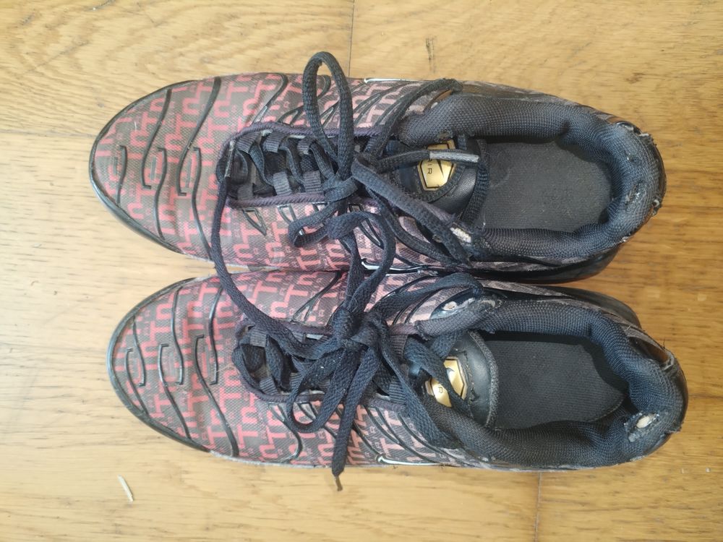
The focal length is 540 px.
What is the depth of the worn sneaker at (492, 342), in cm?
26.5
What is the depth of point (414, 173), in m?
0.211
